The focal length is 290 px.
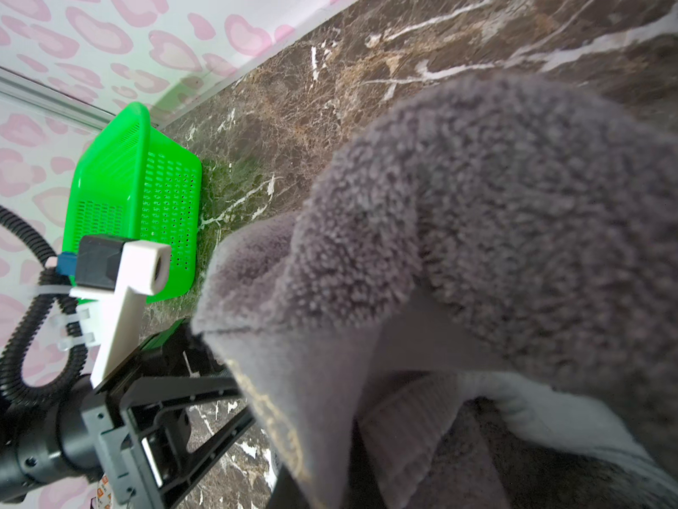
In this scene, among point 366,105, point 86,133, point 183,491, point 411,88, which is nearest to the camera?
point 183,491

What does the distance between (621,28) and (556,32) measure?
30 mm

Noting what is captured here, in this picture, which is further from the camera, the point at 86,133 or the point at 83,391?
the point at 86,133

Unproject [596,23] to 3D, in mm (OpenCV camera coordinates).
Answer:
(144, -122, 170)

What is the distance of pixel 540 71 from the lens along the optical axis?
0.599 ft

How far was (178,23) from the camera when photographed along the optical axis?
0.35m

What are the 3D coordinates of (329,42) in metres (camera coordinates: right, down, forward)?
(-0.010, -0.203, 0.291)

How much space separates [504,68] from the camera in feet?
0.64

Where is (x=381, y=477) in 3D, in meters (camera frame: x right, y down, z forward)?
(0.011, 0.056, 0.077)

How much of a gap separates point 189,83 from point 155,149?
7.28 inches

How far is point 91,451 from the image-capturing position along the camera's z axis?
166mm

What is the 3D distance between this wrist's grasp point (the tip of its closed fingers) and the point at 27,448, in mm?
199

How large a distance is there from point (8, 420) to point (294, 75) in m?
0.36

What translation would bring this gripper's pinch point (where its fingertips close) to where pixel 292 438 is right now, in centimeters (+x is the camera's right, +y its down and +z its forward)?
(-0.4, -1.4, -3.4)

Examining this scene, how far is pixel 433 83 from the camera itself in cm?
22.2

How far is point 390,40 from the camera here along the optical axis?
24.9 cm

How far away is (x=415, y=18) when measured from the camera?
9.34 inches

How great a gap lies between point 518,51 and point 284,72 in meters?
0.24

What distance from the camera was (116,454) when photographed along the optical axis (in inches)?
5.78

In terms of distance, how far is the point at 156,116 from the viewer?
0.55m

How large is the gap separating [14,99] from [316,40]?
567mm

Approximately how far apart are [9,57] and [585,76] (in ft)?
2.37

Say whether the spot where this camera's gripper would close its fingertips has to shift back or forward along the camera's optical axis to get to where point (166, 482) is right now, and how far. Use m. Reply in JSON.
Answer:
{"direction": "forward", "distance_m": 0.052}

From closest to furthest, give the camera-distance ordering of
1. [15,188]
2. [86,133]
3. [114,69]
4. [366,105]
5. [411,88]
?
[411,88], [366,105], [114,69], [15,188], [86,133]

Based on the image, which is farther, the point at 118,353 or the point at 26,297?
the point at 26,297

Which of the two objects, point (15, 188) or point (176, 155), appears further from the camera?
point (15, 188)

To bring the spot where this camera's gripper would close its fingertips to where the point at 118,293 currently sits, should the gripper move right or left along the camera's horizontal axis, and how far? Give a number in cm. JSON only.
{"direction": "left", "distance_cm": 12.9}
